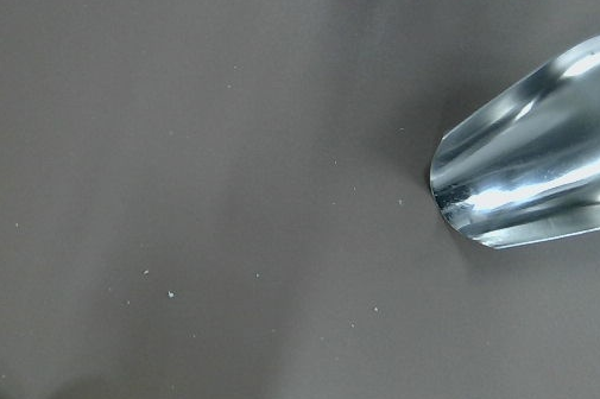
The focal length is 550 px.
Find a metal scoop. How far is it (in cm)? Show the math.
Location: (557, 159)
Opposite edges: (537, 69), (572, 234)
Size in pixels = sqrt((572 - 537)^2 + (234 - 69)^2) = 169 px
Physical size: about 9.4 cm
Depth = focal length * physical size / size in pixels = 550 * 9.4 / 169 = 30.6 cm
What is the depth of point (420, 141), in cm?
32.3
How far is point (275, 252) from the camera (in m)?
0.32
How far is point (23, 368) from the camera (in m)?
0.32
